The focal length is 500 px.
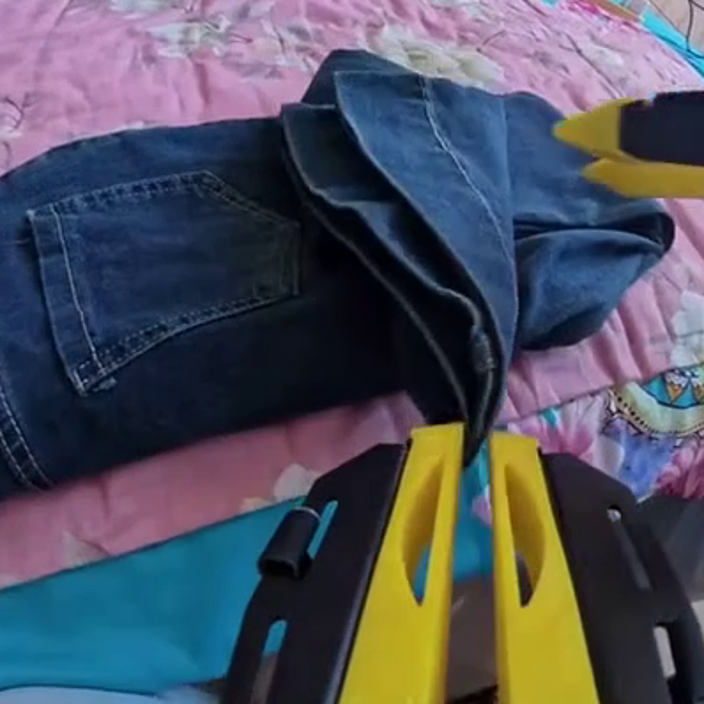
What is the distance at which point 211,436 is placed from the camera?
229mm

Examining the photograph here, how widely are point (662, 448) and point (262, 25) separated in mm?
560

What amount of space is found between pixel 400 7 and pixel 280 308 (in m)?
0.531

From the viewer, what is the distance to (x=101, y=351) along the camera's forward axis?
0.217m

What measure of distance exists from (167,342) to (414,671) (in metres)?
0.194

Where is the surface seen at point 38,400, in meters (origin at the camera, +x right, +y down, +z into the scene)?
(-0.139, 0.016, 0.202)

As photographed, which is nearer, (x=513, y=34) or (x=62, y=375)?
(x=62, y=375)

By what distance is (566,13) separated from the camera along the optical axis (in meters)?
0.749

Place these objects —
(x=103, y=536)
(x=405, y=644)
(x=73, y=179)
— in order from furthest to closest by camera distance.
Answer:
(x=73, y=179) > (x=103, y=536) > (x=405, y=644)

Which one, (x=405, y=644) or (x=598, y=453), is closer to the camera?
(x=405, y=644)

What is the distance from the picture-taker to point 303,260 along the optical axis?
256 mm

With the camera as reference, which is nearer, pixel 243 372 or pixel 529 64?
pixel 243 372

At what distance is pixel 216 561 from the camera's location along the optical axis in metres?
0.211

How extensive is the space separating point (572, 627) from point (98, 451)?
0.209 metres

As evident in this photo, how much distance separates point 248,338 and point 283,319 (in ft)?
0.062

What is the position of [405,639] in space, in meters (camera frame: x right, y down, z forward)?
(0.006, 0.043, 0.067)

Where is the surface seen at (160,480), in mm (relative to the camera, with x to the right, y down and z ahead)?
(-89, 54, 218)

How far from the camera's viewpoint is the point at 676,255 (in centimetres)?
35.7

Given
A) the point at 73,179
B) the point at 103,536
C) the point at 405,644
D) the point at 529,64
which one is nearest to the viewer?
the point at 405,644

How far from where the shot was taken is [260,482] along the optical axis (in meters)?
0.225

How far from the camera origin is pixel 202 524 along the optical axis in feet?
0.697

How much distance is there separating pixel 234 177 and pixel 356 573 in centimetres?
25.4

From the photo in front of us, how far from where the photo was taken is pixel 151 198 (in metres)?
0.268
